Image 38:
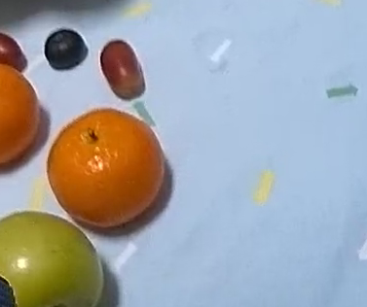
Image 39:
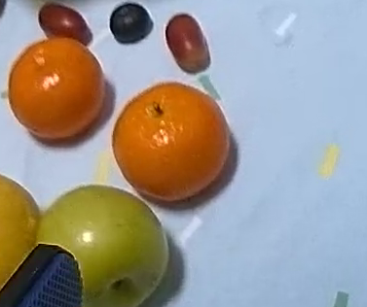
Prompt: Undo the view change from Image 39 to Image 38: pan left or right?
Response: left

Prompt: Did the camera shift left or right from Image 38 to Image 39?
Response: left

